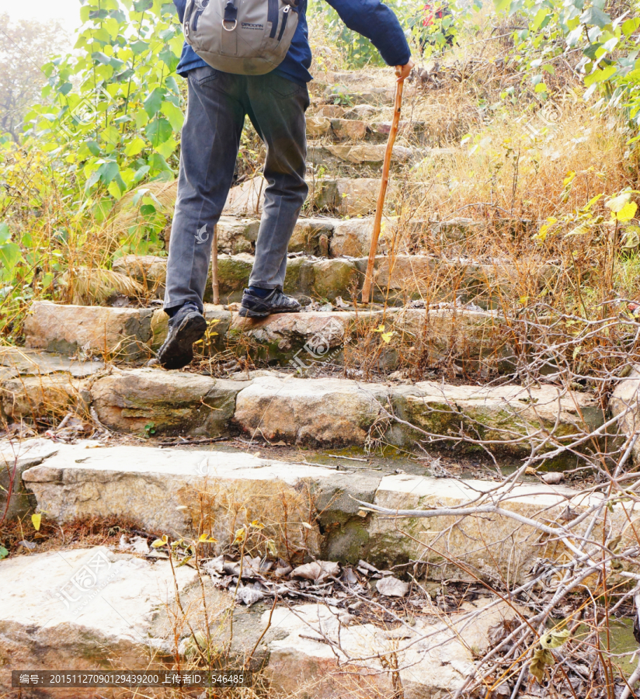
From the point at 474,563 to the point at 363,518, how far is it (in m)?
0.35

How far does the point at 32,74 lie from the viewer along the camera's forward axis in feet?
48.9

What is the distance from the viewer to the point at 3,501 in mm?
1800

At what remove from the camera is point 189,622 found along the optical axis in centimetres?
133

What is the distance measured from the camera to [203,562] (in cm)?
159

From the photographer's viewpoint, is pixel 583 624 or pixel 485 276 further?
pixel 485 276

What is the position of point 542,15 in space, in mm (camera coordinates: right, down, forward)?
(1134, -1704, 2627)

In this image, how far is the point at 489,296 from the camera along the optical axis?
2.30 meters

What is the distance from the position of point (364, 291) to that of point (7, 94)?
1768cm

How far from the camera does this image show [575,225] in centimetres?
238

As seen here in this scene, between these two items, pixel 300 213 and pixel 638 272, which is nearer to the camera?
pixel 638 272

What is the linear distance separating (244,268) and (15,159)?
1993mm

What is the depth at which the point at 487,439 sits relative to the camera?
194cm

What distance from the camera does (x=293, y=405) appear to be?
2.07m

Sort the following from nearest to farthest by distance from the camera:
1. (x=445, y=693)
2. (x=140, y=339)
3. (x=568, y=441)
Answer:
(x=445, y=693), (x=568, y=441), (x=140, y=339)

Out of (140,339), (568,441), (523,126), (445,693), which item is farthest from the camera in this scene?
(523,126)

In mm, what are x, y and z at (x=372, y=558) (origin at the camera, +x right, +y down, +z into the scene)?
(162, 649, 1598)

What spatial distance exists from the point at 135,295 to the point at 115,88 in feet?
4.61

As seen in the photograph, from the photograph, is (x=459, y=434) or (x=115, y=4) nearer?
(x=459, y=434)

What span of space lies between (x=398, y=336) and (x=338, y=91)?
4.23m

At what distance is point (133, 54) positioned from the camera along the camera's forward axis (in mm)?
3195

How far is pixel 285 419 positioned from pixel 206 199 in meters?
0.97

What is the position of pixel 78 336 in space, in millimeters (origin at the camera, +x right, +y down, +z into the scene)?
(-1202, -64, 2570)
